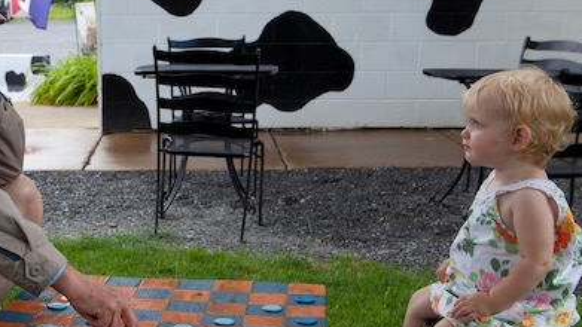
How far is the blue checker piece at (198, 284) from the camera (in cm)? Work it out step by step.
Edges: (178, 284), (213, 285)
True span: about 10.2 cm
Span in pixels = sqrt((213 - 178)^2 + (285 - 284)^2) = 35 px
Focal length: about 1030 px
Distance = focal length * true span / span in pixels = 1030 * 10.2 / 35 = 300.2 cm
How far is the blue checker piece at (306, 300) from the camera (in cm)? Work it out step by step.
Edges: (289, 300), (324, 300)
True span: about 10.1 cm
Span in pixels = 324 - 289 = 35 px
Distance = focal length * true span / span in pixels = 1030 * 10.1 / 35 = 297.2 cm
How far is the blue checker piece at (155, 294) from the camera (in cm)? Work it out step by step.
Edges: (135, 293), (171, 294)
True span: about 10.4 cm
Span in pixels = sqrt((171 - 135)^2 + (294 - 293)^2) = 36 px
Distance = focal length * true span / span in pixels = 1030 * 10.4 / 36 = 297.6 cm
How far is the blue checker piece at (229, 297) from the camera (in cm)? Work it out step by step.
Edges: (211, 297), (247, 297)
True span: about 10.3 cm
Span in pixels = 247 - 211 = 36 px
Distance = focal length * true span / span in pixels = 1030 * 10.3 / 36 = 294.7 cm
